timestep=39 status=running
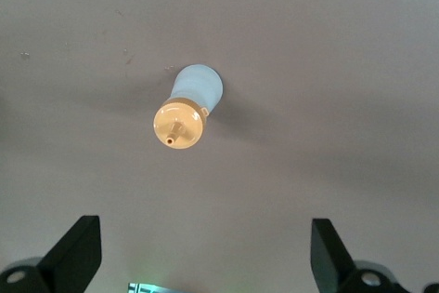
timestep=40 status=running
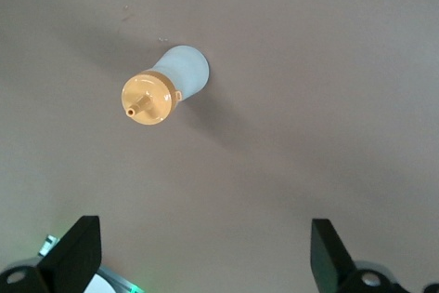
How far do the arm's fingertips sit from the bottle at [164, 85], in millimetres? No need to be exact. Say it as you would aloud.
Two hundred nine millimetres.
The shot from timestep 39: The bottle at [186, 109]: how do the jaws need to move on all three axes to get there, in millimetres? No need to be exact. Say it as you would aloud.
Left thirty-five millimetres / up twenty millimetres / forward two hundred thirteen millimetres.
